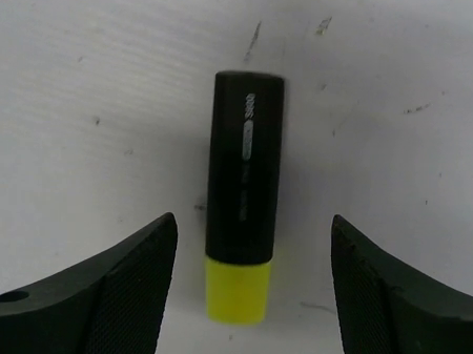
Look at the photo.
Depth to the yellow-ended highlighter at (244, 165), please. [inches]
5.8 inches

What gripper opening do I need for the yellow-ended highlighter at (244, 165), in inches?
1.0 inches

